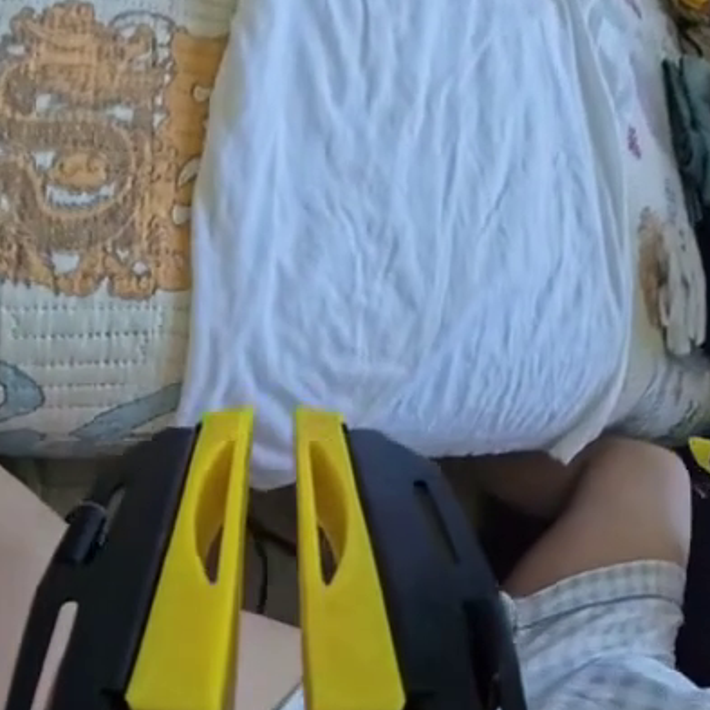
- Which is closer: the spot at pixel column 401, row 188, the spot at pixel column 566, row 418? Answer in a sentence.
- Measured from the camera, the closer of the spot at pixel column 401, row 188 and the spot at pixel column 566, row 418 is the spot at pixel column 401, row 188.
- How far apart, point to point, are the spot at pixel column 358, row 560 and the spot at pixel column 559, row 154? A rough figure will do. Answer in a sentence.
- Taking depth into account, the spot at pixel column 358, row 560 and the spot at pixel column 559, row 154 are 0.50 m apart.
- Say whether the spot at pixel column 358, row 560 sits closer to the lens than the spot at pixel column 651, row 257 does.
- Yes
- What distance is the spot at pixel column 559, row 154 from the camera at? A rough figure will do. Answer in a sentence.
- The distance between the lens and the spot at pixel column 559, row 154 is 0.47 m.
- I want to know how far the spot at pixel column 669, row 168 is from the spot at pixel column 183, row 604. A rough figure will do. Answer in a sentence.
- The real-world distance between the spot at pixel column 669, row 168 and the spot at pixel column 183, row 604 is approximately 0.94 m.
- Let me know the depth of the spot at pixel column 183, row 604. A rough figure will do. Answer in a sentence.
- Seen from the camera, the spot at pixel column 183, row 604 lies at a depth of 0.07 m.
